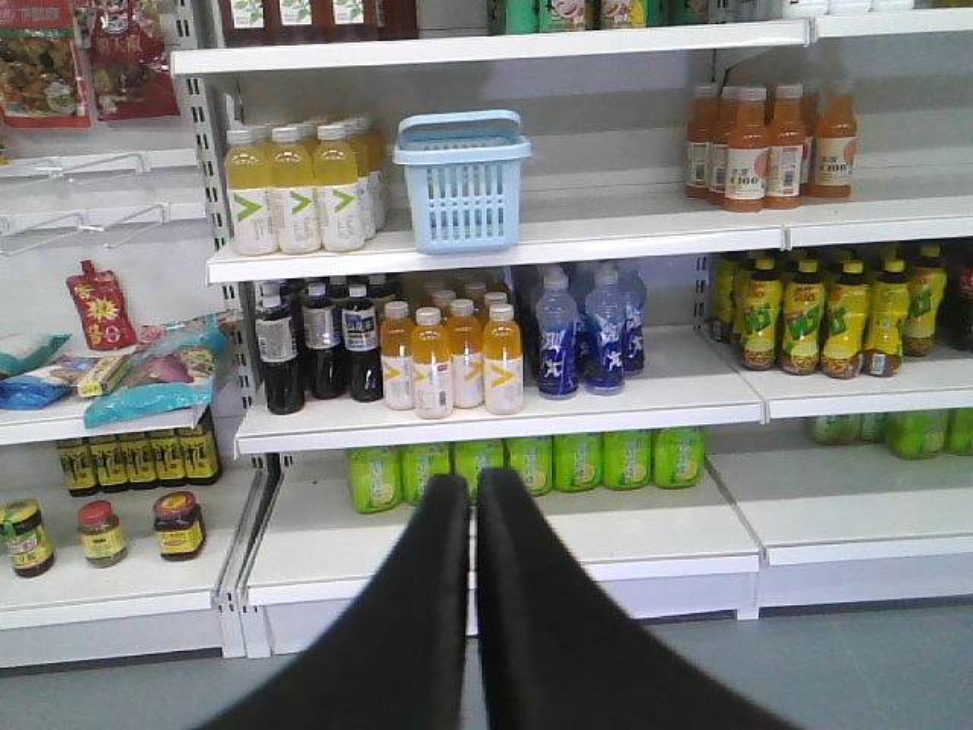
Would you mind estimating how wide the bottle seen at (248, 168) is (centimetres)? 6.0
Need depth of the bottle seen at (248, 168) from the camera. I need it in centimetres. 110.8
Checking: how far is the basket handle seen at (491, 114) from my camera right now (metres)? 1.041
